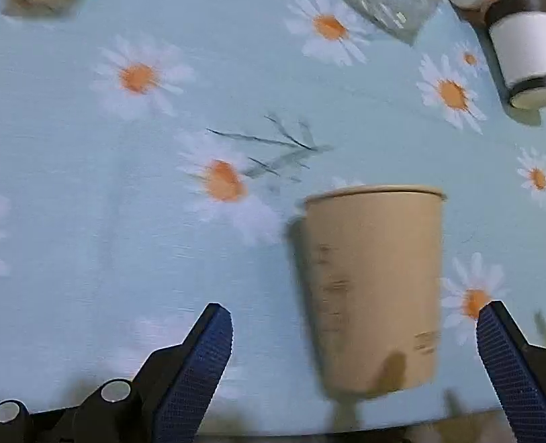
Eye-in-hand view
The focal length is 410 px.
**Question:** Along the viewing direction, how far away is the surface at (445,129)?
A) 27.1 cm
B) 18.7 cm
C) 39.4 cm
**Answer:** A) 27.1 cm

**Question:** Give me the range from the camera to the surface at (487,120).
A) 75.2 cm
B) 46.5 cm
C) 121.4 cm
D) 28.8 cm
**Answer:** D) 28.8 cm

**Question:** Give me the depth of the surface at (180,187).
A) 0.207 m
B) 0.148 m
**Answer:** A) 0.207 m

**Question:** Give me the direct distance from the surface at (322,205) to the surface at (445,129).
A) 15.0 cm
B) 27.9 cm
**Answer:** A) 15.0 cm

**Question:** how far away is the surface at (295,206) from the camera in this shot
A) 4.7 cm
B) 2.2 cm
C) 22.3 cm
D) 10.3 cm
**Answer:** C) 22.3 cm

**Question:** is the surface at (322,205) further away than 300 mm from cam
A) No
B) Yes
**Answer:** A) No

